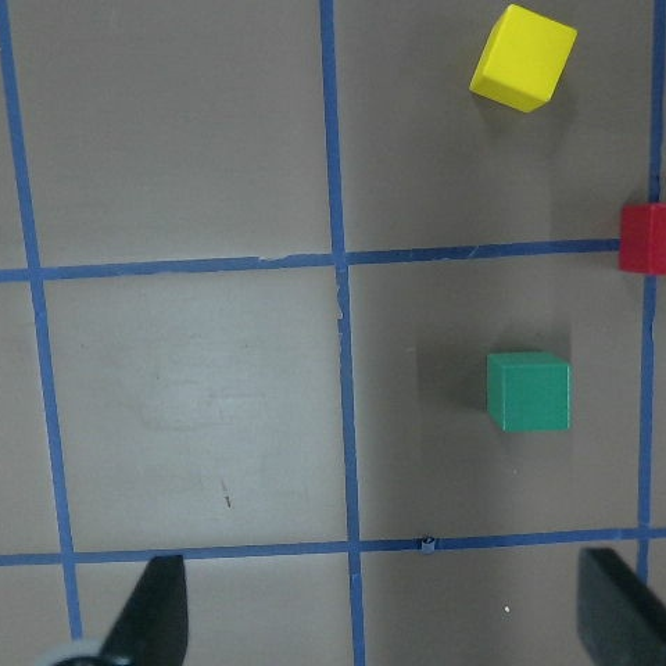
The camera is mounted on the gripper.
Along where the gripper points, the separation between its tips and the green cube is thirty-one centimetres.
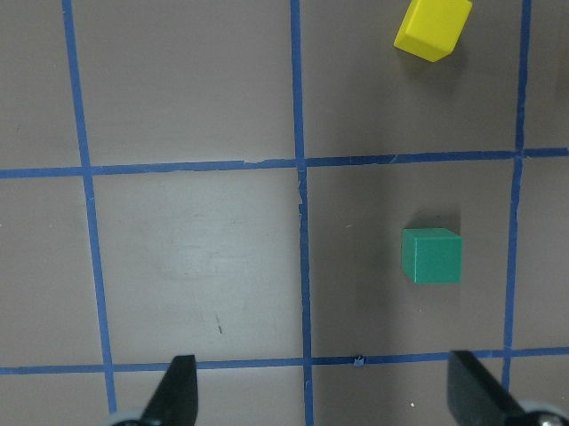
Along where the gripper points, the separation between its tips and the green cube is twenty-seven centimetres.
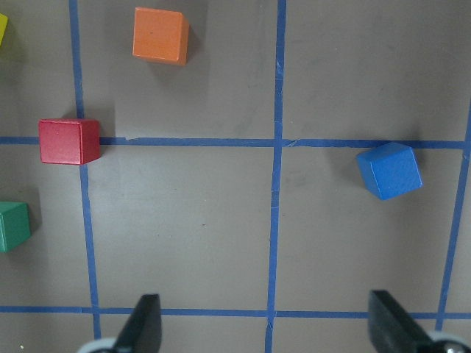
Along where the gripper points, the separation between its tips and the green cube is twenty-six centimetres.
